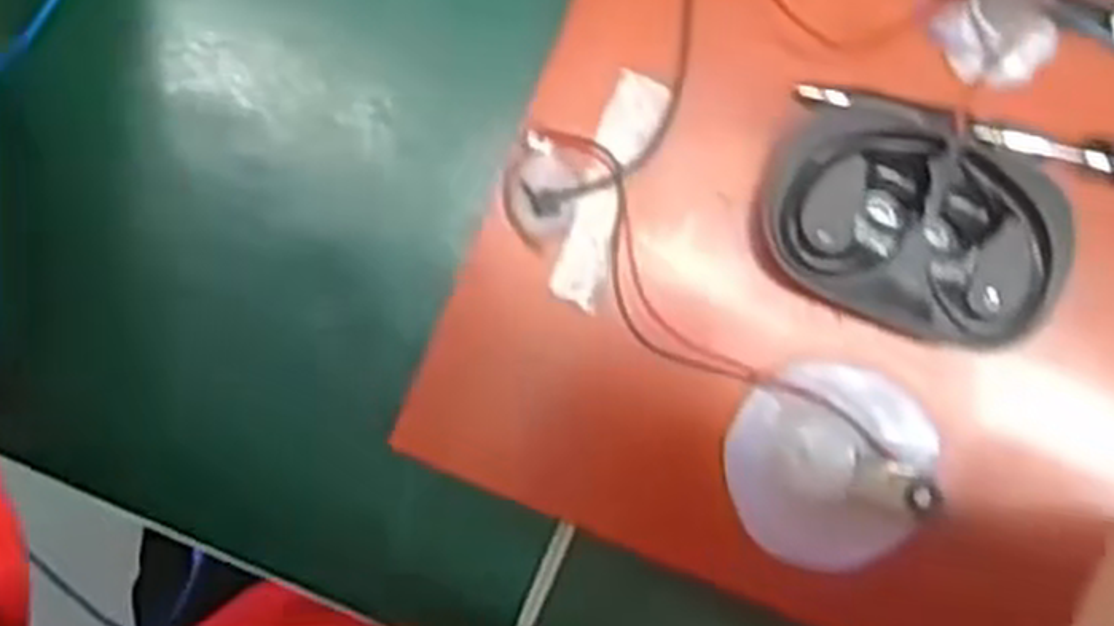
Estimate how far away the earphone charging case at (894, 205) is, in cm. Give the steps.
Edges: (767, 163), (1064, 282)
Actual size: about 9.6 cm
Size in the image = sqrt((1064 - 767)^2 + (282 - 163)^2) = 320 px
Focal length: about 1260 px
Distance from the camera = focal length * actual size / size in the image = 1260 * 9.6 / 320 = 37.8 cm
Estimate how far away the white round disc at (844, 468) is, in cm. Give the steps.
Edges: (722, 464), (940, 464)
Actual size: about 6.5 cm
Size in the image = 940 - 722 = 218 px
Distance from the camera = focal length * actual size / size in the image = 1260 * 6.5 / 218 = 37.6 cm
